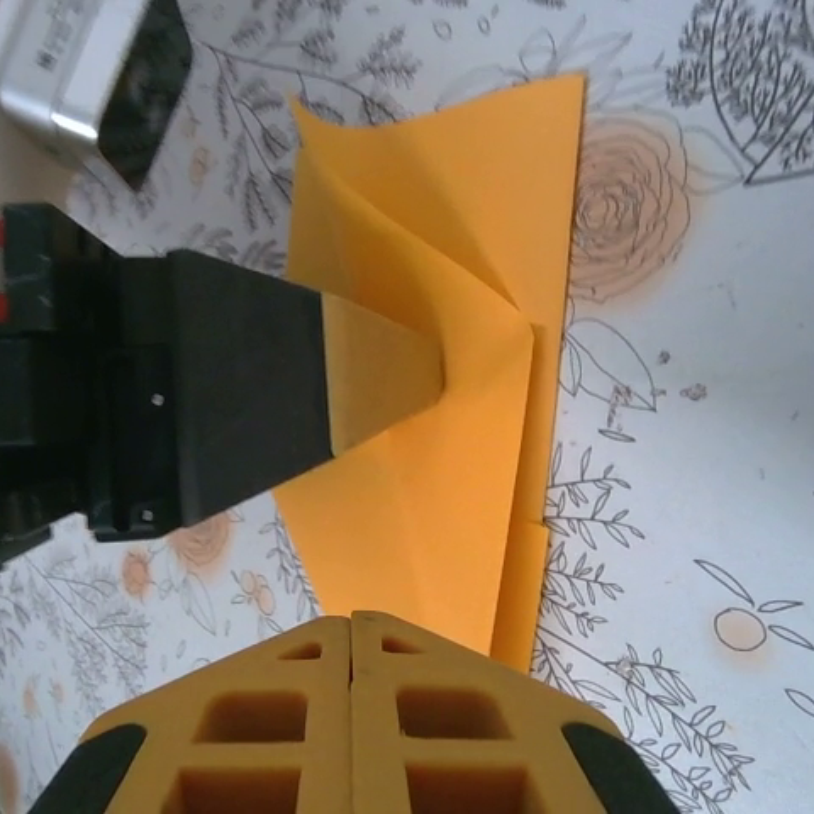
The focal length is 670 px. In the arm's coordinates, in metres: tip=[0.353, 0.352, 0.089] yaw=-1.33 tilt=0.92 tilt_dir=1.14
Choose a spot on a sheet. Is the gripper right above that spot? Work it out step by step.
Sheet: pixel (716, 601)
Spot straight below the gripper: (591, 575)
Offset right in the image ≈ 0.025 m
Offset up in the image ≈ -0.002 m
Image right, in the arm's axes = (cos(yaw), sin(yaw)) = (cos(-1.33), sin(-1.33)) = (0.238, -0.971)
Image up, in the arm's axes = (-sin(yaw), cos(yaw)) = (0.971, 0.238)
Move = offset right * image right + offset up * image up = 0.025 * (0.238, -0.971) + (-0.002) * (0.971, 0.238) = (0.004, -0.025) m
New position = tip + move = (0.353, 0.352) + (0.004, -0.025) = (0.357, 0.327) m
Length of the move = sqrt(0.004^2 + (-0.025)^2) = 0.025 m
Lined up (within 0.02 m)? 0.025 >= 0.02, so no
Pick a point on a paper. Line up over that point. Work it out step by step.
Paper: pixel (434, 219)
Spot straight below the gripper: (591, 575)
Offset right in the image ≈ -0.038 m
Offset up in the image ≈ 0.087 m
Image right, in the arm's axes = (cos(yaw), sin(yaw)) = (cos(-1.33), sin(-1.33)) = (0.238, -0.971)
Image up, in the arm's axes = (-sin(yaw), cos(yaw)) = (0.971, 0.238)
Move = offset right * image right + offset up * image up = -0.038 * (0.238, -0.971) + 0.087 * (0.971, 0.238) = (0.075, 0.058) m
New position = tip + move = (0.353, 0.352) + (0.075, 0.058) = (0.428, 0.410) m
Length of the move = sqrt(0.075^2 + 0.058^2) = 0.095 m
Lined up already (within 0.02 m)? 0.095 >= 0.02, so no
